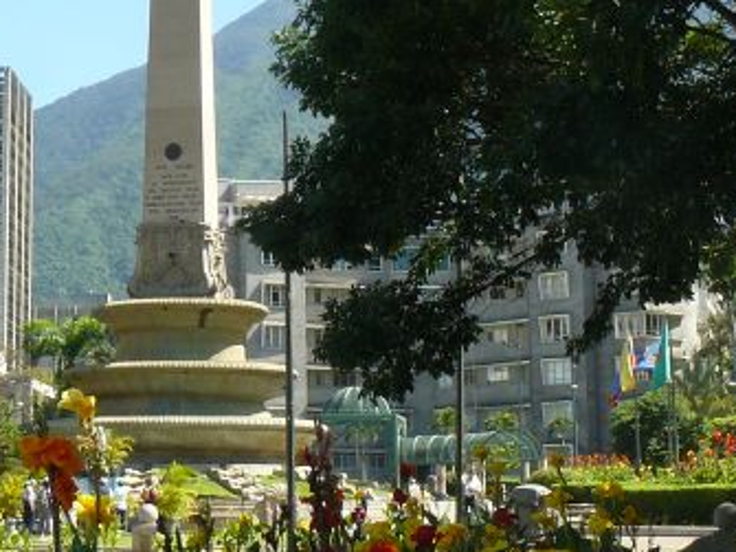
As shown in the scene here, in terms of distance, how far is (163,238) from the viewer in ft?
110

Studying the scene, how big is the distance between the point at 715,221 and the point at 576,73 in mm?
1975

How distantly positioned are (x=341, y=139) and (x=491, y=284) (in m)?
2.35

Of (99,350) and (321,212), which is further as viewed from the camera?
(99,350)

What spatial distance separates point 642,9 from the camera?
13632 mm

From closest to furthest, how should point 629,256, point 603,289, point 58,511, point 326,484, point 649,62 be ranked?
point 58,511 < point 326,484 < point 649,62 < point 629,256 < point 603,289

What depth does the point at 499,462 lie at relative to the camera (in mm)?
10487

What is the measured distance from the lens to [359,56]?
17437 millimetres

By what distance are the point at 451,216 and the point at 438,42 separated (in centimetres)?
217

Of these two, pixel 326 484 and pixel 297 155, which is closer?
pixel 326 484

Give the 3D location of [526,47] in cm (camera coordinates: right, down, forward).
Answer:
(142, -207, 1644)

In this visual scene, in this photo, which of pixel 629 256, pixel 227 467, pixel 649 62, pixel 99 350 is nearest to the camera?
pixel 649 62

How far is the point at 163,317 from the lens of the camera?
33054mm

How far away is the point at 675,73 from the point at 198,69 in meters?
18.3

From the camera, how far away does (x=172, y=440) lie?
3138cm

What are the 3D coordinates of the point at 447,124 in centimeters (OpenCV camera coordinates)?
(77, -148, 1770)

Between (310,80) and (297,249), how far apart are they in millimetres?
1766

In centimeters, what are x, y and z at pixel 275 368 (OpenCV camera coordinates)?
(-177, 176, 3456)

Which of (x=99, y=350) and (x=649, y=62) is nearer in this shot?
(x=649, y=62)

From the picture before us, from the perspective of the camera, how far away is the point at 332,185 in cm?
1763

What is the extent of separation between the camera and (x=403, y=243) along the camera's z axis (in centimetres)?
1843

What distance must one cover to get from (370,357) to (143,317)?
50.0 ft

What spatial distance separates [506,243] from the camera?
18.0 m
